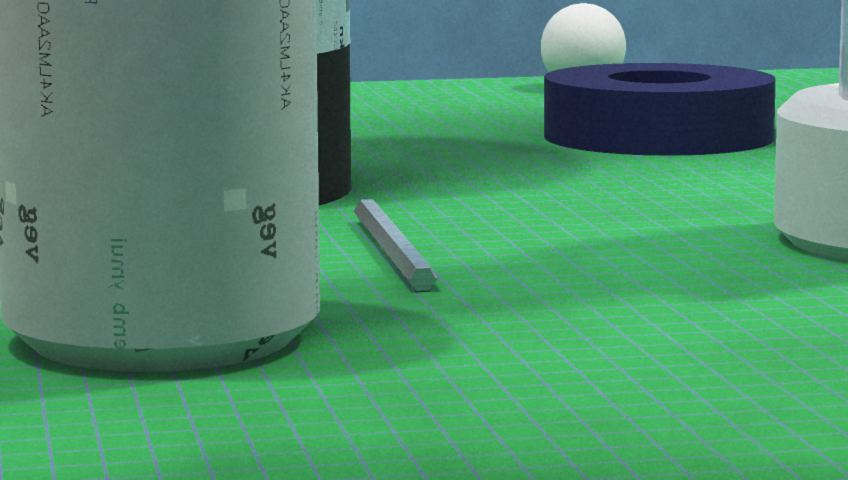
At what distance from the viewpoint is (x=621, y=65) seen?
29.02 inches

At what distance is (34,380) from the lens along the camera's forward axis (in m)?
0.425

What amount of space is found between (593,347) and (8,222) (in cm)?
11.6

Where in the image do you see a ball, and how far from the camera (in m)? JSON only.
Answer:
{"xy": [582, 38], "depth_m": 0.807}

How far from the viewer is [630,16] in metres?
1.197

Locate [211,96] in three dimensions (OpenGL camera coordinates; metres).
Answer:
(-0.039, 0.026, -0.418)

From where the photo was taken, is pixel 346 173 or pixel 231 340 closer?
pixel 231 340

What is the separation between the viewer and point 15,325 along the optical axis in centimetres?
43.7

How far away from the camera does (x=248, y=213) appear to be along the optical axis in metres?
0.426

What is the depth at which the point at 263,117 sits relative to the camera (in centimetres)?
42.5

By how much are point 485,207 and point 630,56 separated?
2.027 ft

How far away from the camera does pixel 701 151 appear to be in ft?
2.227

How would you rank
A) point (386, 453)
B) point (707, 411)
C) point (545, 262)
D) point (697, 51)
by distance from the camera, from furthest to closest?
point (697, 51)
point (545, 262)
point (707, 411)
point (386, 453)

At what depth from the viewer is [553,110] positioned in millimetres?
699

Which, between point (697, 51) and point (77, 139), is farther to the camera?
point (697, 51)

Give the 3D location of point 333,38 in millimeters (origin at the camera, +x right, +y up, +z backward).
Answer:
(-24, 53, -598)

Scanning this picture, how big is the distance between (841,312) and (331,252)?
12.6 centimetres

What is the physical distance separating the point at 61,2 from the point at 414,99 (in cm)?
39.1
